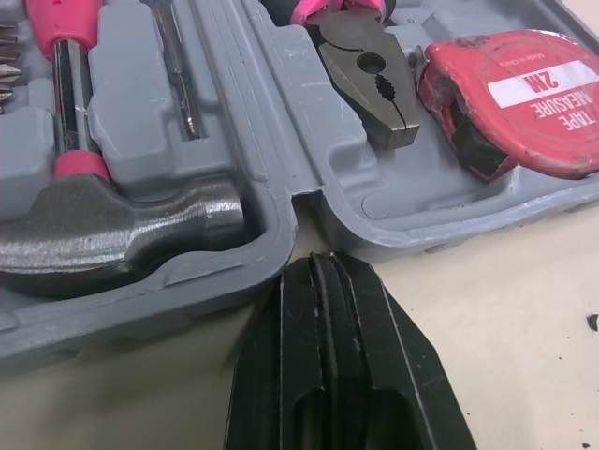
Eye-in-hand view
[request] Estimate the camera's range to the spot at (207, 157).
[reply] 98 mm.
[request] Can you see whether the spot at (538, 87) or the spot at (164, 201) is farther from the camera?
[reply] The spot at (538, 87).
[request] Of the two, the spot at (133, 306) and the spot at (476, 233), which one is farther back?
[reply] The spot at (476, 233).
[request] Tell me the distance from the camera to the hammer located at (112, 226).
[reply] 80 mm.
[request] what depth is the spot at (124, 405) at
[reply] 83 mm.
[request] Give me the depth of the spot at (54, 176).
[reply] 90 mm.
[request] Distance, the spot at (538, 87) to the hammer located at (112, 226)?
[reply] 122 mm.
